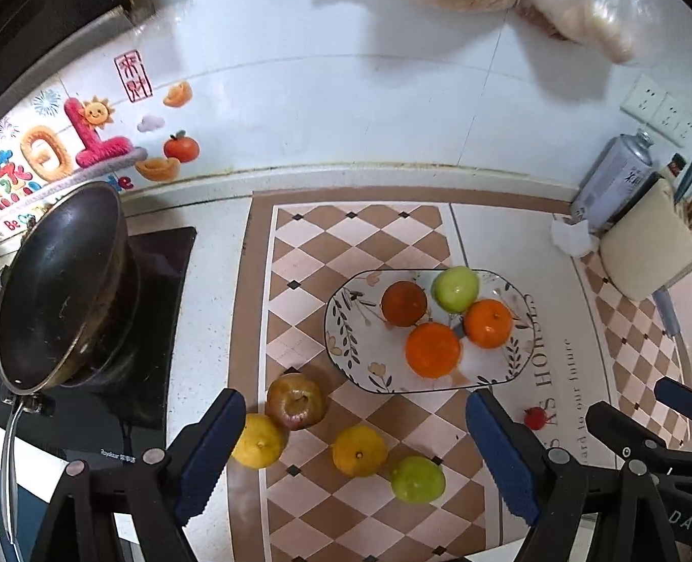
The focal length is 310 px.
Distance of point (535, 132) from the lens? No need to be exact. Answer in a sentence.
It's about 40 centimeters away.
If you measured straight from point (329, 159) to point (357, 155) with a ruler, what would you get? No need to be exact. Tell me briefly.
Somewhere around 4 centimeters.
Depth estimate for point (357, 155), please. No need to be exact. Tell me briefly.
Somewhere near 47 centimeters.
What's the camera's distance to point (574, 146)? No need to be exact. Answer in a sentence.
It's about 41 centimeters away.
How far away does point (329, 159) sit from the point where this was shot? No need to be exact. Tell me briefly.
Depth: 48 centimeters.
